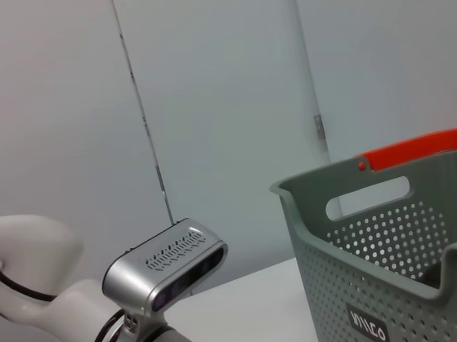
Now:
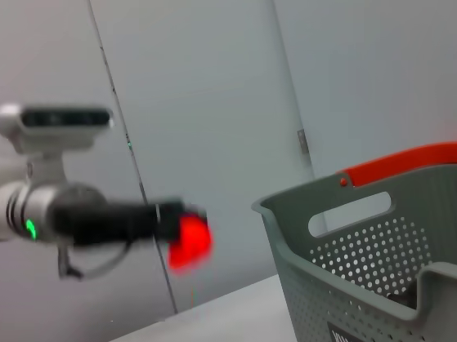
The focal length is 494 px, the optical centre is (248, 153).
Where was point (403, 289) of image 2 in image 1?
[420, 274]
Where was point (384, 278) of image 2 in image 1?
[401, 263]
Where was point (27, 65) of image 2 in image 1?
[46, 47]
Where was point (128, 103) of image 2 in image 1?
[146, 86]
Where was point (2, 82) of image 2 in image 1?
[22, 64]
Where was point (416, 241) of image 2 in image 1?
[434, 226]
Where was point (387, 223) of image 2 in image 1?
[405, 208]
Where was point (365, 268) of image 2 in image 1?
[382, 252]
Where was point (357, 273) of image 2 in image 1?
[374, 256]
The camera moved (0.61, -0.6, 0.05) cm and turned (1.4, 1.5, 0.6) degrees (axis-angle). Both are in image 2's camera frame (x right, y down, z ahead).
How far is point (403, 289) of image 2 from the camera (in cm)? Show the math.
Same point in image 1: (420, 274)
Lens distortion: small
Without the rotation = (420, 274) rotated by (-1.4, -1.5, -0.6) degrees = (408, 284)
Disparity in x = 408 - 403 = 5 px, too small to triangulate
Depth by eye ≈ 58.1 cm
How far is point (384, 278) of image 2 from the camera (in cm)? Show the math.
Same point in image 1: (401, 263)
Lens distortion: small
Without the rotation = (401, 263) rotated by (-1.4, -1.5, -0.6) degrees = (389, 273)
Disparity in x = 389 - 384 = 5 px, too small to triangulate
Depth by eye ≈ 57.8 cm
